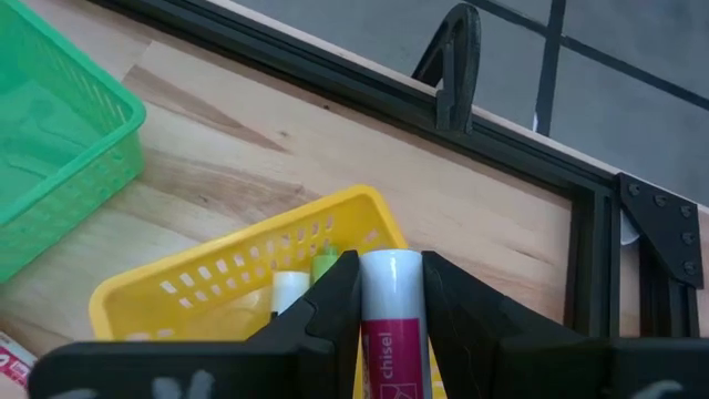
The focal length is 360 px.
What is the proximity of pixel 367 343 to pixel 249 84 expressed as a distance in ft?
0.619

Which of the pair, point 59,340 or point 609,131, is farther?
point 609,131

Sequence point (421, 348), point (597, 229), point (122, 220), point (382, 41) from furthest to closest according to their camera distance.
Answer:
point (382, 41)
point (597, 229)
point (122, 220)
point (421, 348)

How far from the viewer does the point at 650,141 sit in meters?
1.570

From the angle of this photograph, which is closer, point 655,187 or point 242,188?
point 242,188

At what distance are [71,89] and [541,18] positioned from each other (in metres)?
1.996

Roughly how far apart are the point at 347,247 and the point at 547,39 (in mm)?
1879

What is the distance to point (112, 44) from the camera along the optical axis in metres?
0.215

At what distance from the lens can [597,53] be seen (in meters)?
1.692

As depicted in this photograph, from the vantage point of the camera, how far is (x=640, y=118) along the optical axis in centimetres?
160.9

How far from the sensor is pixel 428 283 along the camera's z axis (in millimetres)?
94

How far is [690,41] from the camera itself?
6.238ft

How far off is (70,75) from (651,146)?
2010 millimetres

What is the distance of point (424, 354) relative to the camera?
3.53 inches

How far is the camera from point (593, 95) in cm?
158.6

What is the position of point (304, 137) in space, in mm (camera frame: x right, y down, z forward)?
(-32, -39, 223)

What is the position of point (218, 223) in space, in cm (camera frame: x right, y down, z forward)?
(-7.4, 1.2, 19.4)
